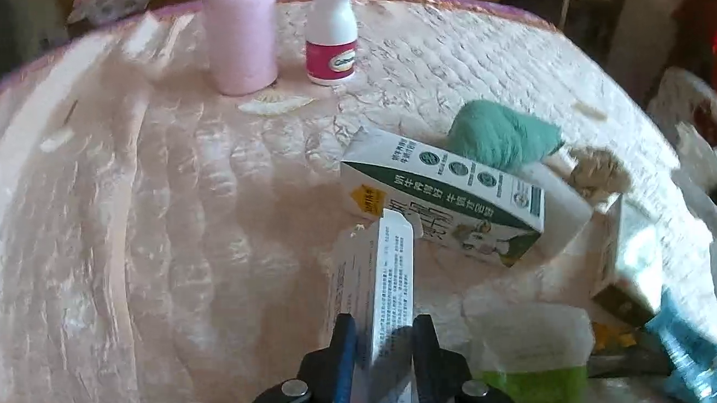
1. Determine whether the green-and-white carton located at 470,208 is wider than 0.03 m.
Yes
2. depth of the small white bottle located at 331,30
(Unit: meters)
Approx. 0.253 m
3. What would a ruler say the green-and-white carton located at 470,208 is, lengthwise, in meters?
Approx. 0.119 m
